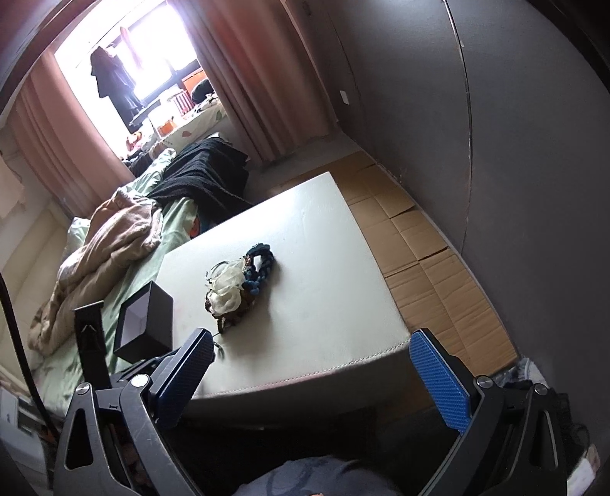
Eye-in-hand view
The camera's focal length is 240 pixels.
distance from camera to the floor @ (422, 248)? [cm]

75.6 cm.

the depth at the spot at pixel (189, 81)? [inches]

70.6 in.

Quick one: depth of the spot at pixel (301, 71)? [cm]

126.2 cm.

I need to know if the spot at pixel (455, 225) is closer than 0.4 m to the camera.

No.

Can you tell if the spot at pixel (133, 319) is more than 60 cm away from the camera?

No.

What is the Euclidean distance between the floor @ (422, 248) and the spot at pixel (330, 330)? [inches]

25.7 in.

